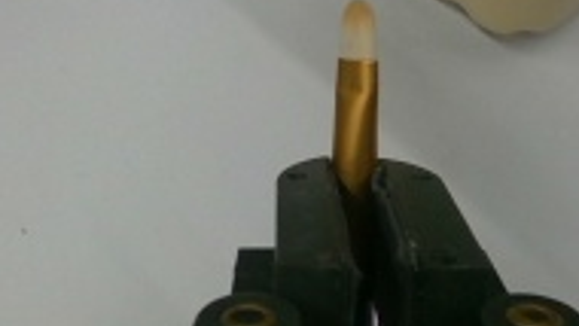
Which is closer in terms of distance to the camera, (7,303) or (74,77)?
(7,303)

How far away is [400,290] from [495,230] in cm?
13.3

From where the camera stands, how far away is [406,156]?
0.213m

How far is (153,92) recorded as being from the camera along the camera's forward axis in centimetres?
23.3

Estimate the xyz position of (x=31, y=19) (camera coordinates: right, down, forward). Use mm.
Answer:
(-97, -54, 252)

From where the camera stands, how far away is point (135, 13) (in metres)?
0.247

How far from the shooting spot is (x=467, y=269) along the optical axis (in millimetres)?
73

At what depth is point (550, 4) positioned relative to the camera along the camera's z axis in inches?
7.69

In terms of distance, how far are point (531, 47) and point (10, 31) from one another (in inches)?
7.44

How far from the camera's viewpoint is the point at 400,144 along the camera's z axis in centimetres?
21.4

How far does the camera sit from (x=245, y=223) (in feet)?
0.691

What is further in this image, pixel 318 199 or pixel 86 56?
pixel 86 56

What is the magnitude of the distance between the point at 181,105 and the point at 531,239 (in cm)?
12.2

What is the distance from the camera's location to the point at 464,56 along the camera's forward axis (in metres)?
0.224

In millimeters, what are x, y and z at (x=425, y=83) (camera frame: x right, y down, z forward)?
(46, -26, 222)

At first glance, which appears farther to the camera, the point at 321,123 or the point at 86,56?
the point at 86,56

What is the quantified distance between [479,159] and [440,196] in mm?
123
